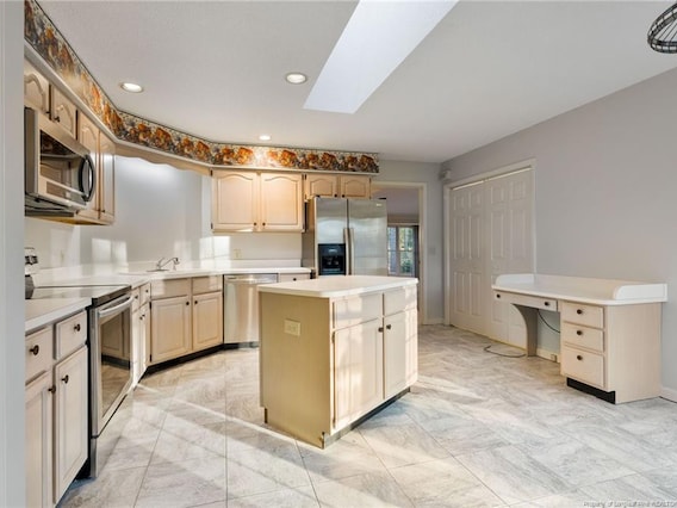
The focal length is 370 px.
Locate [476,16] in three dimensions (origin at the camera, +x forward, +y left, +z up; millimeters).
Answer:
(2120, -784, 1358)

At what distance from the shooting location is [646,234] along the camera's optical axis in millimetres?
2945

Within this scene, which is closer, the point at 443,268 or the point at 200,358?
the point at 200,358

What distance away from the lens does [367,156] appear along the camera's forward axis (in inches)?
200

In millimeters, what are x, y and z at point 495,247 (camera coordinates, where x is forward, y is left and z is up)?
(4553, -1915, 80)

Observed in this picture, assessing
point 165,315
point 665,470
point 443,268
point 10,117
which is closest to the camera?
point 10,117

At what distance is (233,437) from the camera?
2.23 m

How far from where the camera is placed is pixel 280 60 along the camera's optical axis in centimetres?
249

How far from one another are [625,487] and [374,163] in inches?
164

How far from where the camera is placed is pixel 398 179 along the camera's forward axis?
538 centimetres

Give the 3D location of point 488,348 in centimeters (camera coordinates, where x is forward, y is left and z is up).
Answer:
(418, -168, -107)

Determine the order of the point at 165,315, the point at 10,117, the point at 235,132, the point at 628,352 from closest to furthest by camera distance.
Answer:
the point at 10,117 < the point at 628,352 < the point at 165,315 < the point at 235,132

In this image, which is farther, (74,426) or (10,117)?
(74,426)

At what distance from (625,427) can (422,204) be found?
12.1 ft

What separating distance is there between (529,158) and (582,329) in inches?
79.8

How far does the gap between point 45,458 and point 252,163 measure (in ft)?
12.1

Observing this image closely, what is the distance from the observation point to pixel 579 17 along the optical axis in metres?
2.16

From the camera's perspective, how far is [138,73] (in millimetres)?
2632

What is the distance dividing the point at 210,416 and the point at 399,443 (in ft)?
4.21

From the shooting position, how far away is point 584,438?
222cm

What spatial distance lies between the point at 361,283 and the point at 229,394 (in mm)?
1435

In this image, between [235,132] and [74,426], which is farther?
[235,132]

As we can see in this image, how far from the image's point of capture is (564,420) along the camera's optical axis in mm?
2455
